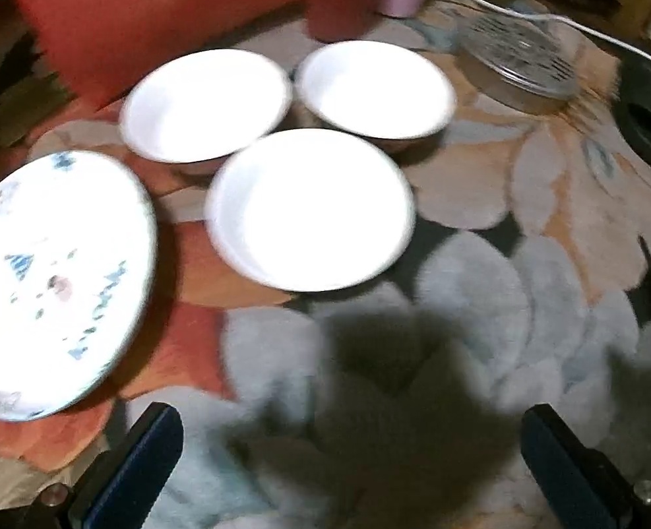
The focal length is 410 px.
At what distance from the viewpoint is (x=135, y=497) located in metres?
0.077

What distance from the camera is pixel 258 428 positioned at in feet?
0.712

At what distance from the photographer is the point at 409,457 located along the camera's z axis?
21.3 centimetres

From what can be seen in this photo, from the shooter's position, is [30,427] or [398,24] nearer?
[30,427]

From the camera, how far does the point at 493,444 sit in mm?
217

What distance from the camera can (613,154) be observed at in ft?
1.102

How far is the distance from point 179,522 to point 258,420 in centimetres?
8.1

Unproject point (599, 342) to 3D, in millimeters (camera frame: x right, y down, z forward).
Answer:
(204, 55, 248)

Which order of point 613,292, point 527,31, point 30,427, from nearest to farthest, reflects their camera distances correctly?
point 30,427 < point 613,292 < point 527,31

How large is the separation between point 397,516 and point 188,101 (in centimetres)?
31.9

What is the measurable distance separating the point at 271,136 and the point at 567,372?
0.252m

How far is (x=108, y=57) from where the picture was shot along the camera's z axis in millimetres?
276

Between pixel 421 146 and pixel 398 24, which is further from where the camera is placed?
pixel 398 24

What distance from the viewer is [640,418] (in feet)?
0.732

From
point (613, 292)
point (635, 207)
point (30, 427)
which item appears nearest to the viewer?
point (30, 427)

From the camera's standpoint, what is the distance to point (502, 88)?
1.082ft

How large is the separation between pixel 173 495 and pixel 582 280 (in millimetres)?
323

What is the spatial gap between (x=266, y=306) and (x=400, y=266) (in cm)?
9.0

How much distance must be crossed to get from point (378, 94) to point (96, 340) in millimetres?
273

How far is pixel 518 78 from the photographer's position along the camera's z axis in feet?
1.026

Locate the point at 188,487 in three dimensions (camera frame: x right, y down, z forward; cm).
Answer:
(-8.1, 12.6, 19.9)

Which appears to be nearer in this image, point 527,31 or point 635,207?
point 635,207

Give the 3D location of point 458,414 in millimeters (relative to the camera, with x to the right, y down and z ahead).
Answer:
(80, 91, 225)
